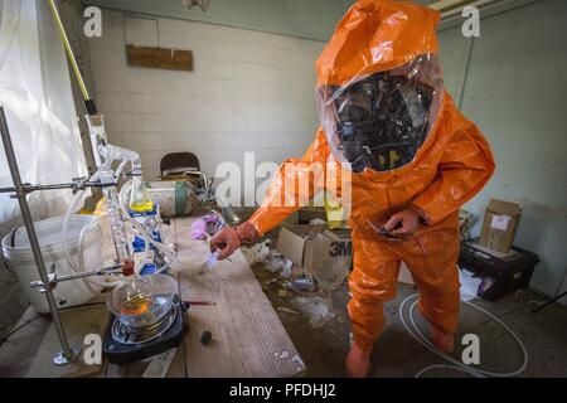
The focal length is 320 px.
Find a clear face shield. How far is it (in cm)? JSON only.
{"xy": [382, 115], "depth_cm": 99.2}
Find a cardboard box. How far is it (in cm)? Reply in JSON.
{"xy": [318, 252], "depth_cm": 191.1}
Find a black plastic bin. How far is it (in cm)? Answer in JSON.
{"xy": [498, 268], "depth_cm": 179.7}
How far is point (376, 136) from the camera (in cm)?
100.8
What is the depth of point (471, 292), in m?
1.91
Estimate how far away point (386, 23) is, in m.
0.92
